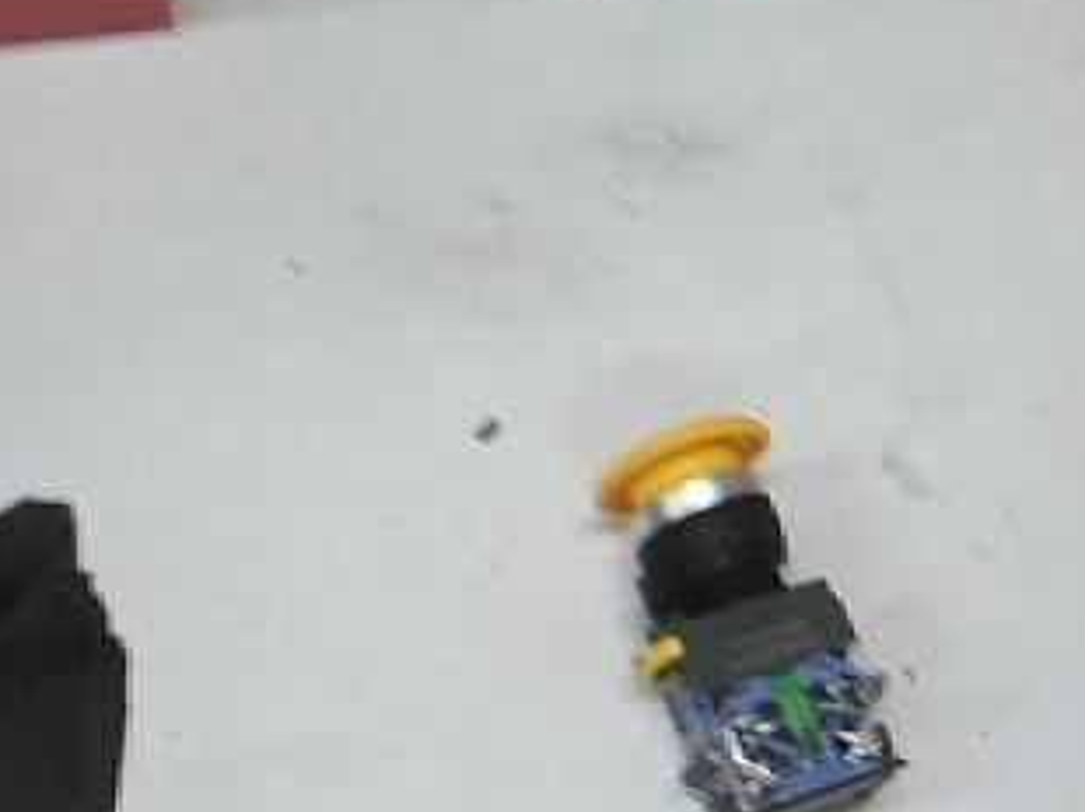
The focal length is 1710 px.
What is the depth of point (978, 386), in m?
0.39
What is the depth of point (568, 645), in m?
0.34
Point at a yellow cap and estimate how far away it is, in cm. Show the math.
Pixel: (701, 446)
Endpoints: (598, 493), (764, 426)
Span in pixels = sqrt((764 - 598)**2 + (493 - 426)**2) = 179 px
Real span ~ 3.6 cm
Depth = focal length * real span / span in pixels = 1710 * 3.6 / 179 = 34.4 cm
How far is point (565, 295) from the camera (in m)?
0.39
